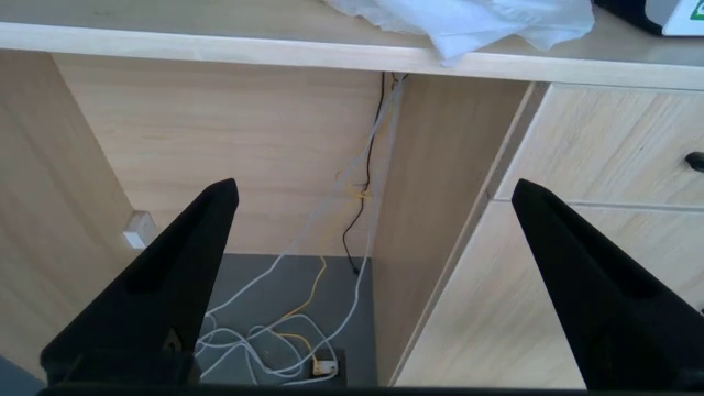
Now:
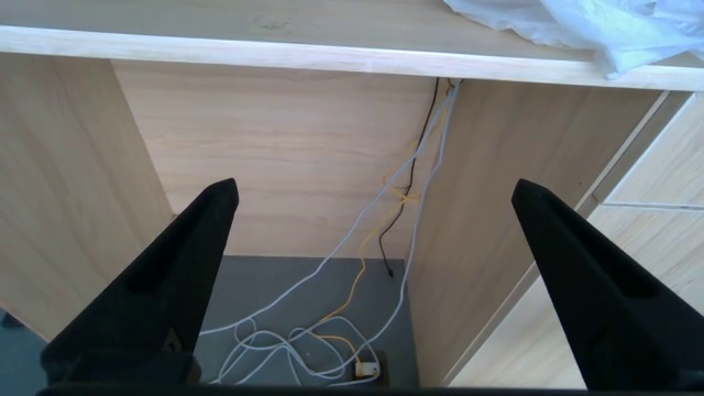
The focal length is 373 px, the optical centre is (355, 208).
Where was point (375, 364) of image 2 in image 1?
[333, 362]
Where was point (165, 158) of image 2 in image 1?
[119, 154]
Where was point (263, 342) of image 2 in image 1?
[221, 340]
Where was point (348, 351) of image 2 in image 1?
[306, 349]
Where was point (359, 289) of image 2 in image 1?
[322, 287]
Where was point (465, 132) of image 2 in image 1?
[409, 128]
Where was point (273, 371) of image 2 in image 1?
[230, 369]
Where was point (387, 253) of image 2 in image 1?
[351, 251]
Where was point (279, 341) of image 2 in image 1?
[238, 339]
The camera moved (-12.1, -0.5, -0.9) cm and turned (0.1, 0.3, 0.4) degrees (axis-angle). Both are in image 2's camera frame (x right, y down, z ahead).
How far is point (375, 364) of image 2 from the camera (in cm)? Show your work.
Match in image 1: (333, 362)
Lens distortion: small
Without the rotation = (333, 362) rotated by (-0.1, -0.3, -0.4) degrees = (332, 363)
Disparity in x = 332 − 375 = -43 px
Pixels from centre = 332 − 355 = -23 px
Depth = (focal length × move right − pixels from centre × move ahead) / disparity = (373 × (-12.1) − (-23) × (-0.9)) / (-43) = (-4513.3 − 20.7) / (-43) = -4534 / (-43) = 105.4 cm
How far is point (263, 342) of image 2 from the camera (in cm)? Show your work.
Match in image 1: (221, 340)
Lens distortion: small
Without the rotation = (221, 340) rotated by (-0.1, -0.3, -0.4) degrees = (220, 342)
Disparity in x = 220 − 263 = -43 px
Pixels from centre = 220 − 355 = -135 px
Depth = (focal length × move right − pixels from centre × move ahead) / disparity = (373 × (-12.1) − (-135) × (-0.9)) / (-43) = (-4513.3 − 121.5) / (-43) = -4634.8 / (-43) = 107.8 cm
